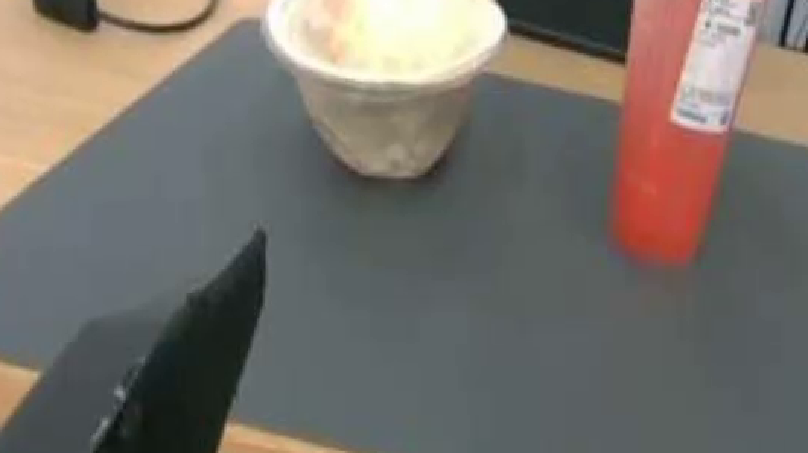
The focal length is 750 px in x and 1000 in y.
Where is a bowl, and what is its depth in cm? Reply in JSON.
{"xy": [382, 47], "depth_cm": 53.8}
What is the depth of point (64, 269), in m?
0.348
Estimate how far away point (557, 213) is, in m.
0.469
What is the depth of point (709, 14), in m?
0.376
